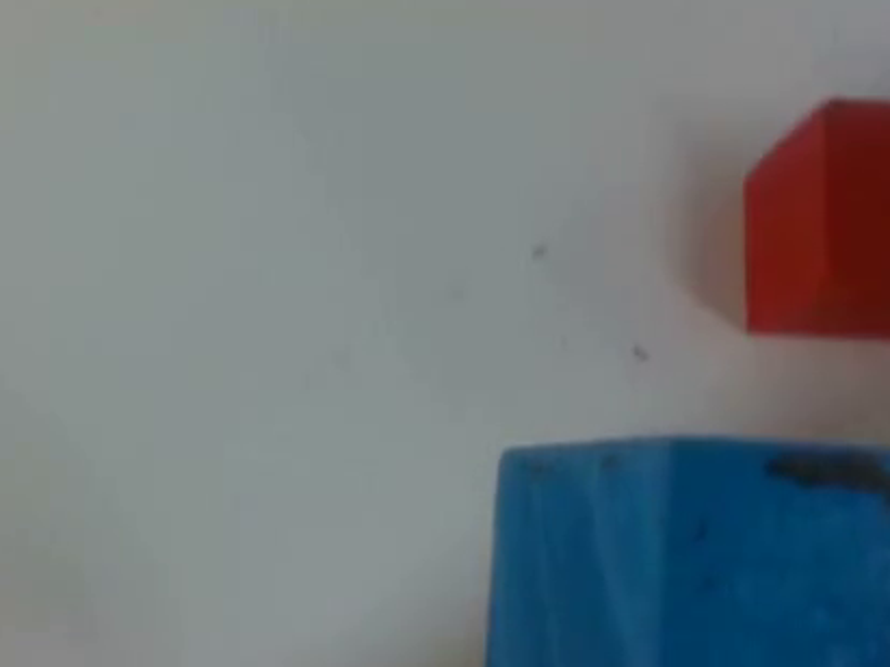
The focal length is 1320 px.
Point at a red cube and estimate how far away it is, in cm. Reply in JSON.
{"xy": [847, 204], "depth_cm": 32.5}
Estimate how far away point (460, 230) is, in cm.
37.2
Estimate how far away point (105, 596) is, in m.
0.347
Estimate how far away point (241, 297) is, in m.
0.365
